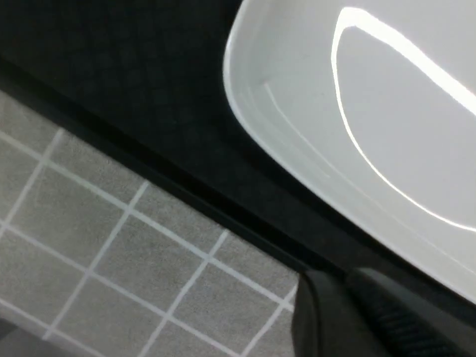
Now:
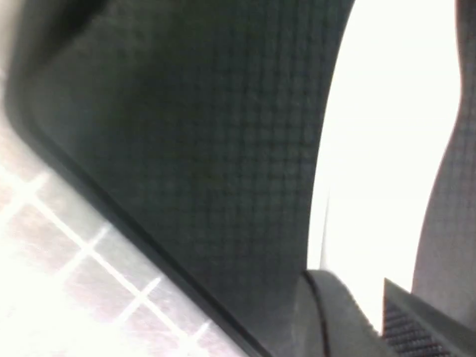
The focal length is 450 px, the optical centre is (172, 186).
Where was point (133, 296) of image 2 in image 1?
[119, 209]
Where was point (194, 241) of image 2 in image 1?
[180, 125]
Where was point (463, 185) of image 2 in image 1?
out of view
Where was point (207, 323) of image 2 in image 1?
[230, 231]
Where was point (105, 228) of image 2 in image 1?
[58, 130]
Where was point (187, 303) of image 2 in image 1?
[195, 209]
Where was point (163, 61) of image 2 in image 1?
out of view
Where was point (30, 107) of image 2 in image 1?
out of view
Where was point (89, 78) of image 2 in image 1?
out of view
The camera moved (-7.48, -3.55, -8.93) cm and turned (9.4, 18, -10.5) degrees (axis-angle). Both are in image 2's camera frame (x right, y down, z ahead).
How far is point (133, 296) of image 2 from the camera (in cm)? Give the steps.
Match in image 1: (119, 209)
Lens distortion: small
Corrected for the turn = (119, 209) rotated by (-9.4, -18, 10.5) degrees = (-49, 265)
Shift in x = -49 - 133 = -182 px
Pixels from centre = -49 - 172 = -221 px
Depth = (focal length * move right - pixels from centre * move ahead) / shift = (450 * (-7.48) - (-221) * (-8.93)) / (-182) = (-3366 - 1973.53) / (-182) = -5339.53 / (-182) = 29.3 cm
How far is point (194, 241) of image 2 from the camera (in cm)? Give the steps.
Match in image 1: (180, 125)
Lens distortion: small
Corrected for the turn = (180, 125) rotated by (-9.4, -18, 10.5) degrees = (40, 188)
Shift in x = 40 - 194 = -154 px
Pixels from centre = 40 - 172 = -132 px
Depth = (focal length * move right - pixels from centre * move ahead) / shift = (450 * (-7.48) - (-132) * (-8.93)) / (-154) = (-3366 - 1178.76) / (-154) = -4544.76 / (-154) = 29.5 cm
